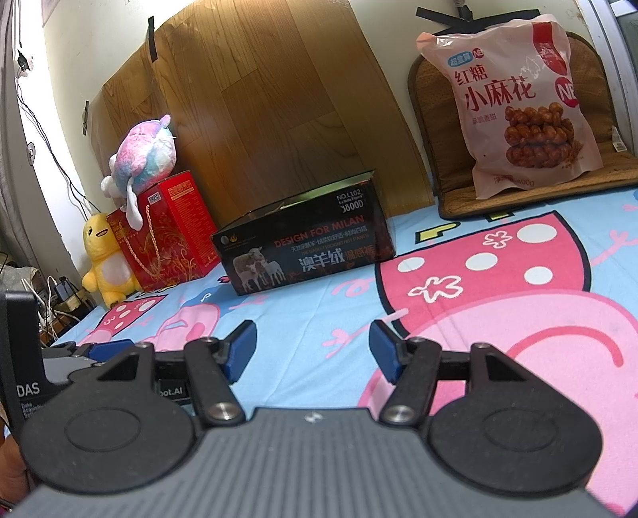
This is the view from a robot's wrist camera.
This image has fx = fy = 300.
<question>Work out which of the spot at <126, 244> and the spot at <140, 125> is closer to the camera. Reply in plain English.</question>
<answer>Comparing the spot at <126, 244> with the spot at <140, 125>, the nearer to the camera is the spot at <140, 125>.</answer>
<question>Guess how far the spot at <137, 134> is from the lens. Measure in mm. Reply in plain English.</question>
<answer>Looking through the camera, the spot at <137, 134> is about 432 millimeters away.</answer>
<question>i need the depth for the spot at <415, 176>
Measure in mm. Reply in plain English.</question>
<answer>The camera's distance to the spot at <415, 176> comes out to 400 millimeters.</answer>
